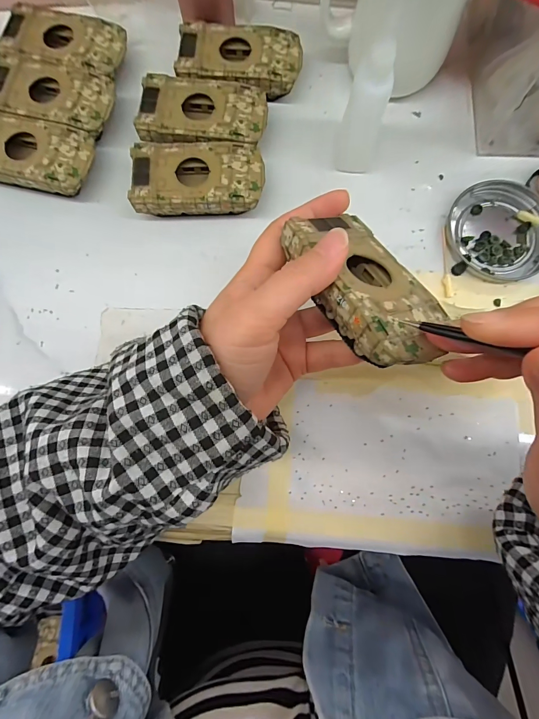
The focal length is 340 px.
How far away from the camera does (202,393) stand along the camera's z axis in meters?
0.140

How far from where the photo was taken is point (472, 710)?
200 millimetres

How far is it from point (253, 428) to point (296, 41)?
31.2cm

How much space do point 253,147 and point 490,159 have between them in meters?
0.188

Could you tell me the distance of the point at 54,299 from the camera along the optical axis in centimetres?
25.8

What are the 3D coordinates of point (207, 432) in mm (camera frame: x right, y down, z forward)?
(-26, 31, 142)

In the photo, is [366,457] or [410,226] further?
[410,226]

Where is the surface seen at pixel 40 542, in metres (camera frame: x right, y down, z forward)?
(-0.107, 0.086, 0.157)

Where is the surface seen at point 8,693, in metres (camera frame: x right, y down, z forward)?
(-0.127, 0.163, 0.164)

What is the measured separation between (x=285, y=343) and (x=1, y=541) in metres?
0.171

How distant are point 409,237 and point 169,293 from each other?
0.624 feet

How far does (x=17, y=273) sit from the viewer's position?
26.2cm

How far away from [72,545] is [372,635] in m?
0.232

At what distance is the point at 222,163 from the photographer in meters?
0.247

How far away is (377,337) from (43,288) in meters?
0.253

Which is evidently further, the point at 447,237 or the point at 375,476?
the point at 447,237

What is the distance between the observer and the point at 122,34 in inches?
10.90

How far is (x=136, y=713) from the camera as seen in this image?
17.4 cm

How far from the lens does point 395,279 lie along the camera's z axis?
169 mm

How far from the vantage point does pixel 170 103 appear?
0.845ft
